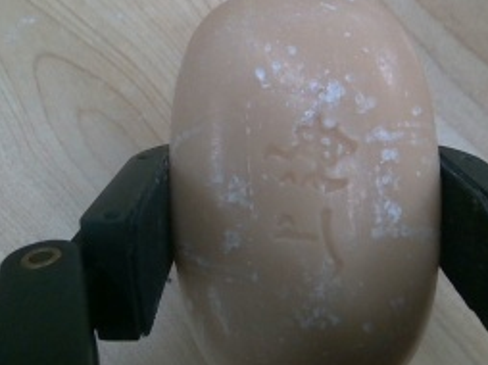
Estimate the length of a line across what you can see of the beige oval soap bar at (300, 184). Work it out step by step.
Real size ≈ 5.4 cm
Opposite edges: (171, 184), (439, 184)
Apparent size = 439 - 171 = 268 px
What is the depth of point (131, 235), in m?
0.068
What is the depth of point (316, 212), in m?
0.075
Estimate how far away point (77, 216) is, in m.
0.128
